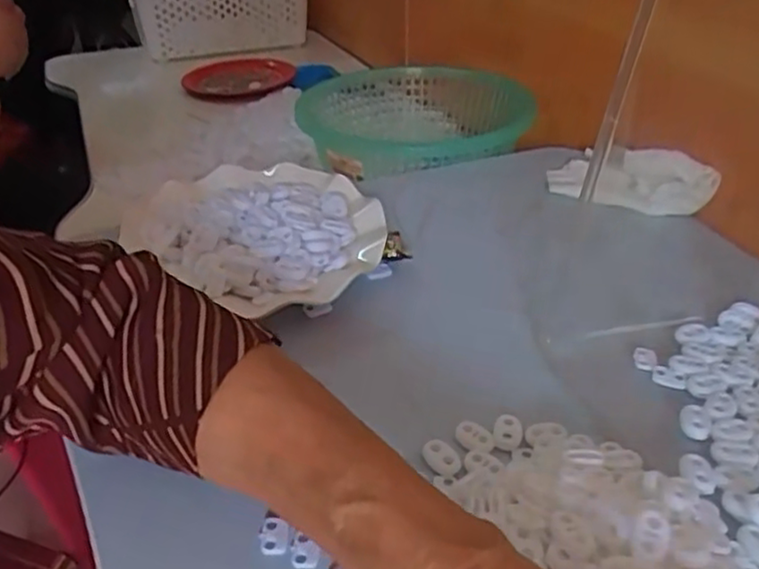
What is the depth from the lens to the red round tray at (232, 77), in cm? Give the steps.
Edges: (181, 85), (295, 74)
Real size across the view ~ 17.7 cm
Size in the image = sqrt((295 - 181)**2 + (85 - 74)**2) = 115 px
Focal length ~ 680 px
Depth = focal length * real size / size in the image = 680 * 17.7 / 115 = 104.7 cm
